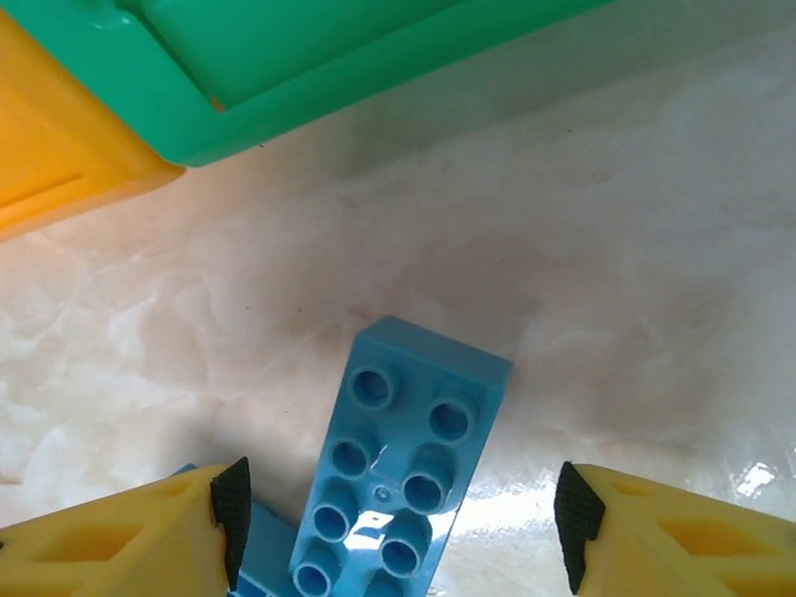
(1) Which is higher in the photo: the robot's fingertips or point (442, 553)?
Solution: The robot's fingertips
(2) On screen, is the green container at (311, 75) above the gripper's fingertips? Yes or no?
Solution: Yes
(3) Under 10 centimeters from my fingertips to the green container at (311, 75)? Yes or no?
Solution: Yes
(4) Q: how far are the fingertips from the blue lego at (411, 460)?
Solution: Roughly 7 millimeters
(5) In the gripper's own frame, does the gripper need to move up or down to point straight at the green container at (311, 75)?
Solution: Up
